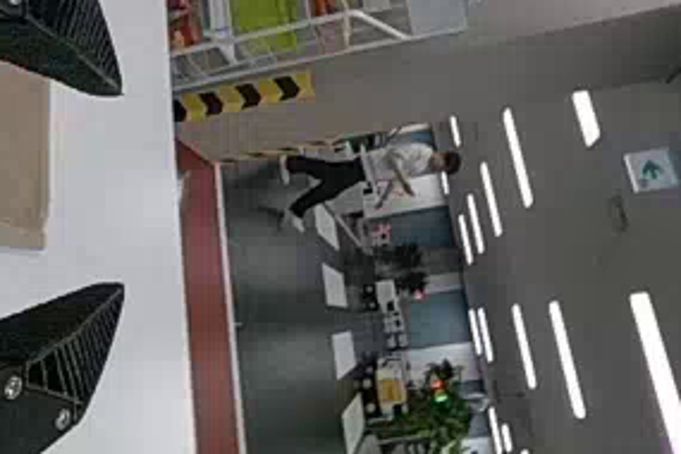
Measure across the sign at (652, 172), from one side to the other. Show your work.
Real size ≈ 21.7 cm
Edges: (649, 152), (656, 190)
Apparent size = √((656 − 649)² + (190 − 152)²) = 39 px
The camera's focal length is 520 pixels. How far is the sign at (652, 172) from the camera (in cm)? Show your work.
Depth = focal length × real size / apparent size = 520 × 21.7 / 39 = 289.3 cm
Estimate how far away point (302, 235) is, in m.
5.902
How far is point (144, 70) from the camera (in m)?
0.681
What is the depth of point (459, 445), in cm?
832.8
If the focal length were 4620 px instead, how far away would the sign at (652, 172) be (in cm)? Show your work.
Depth = focal length × real size / apparent size = 4620 × 21.7 / 39 = 2570.6 cm
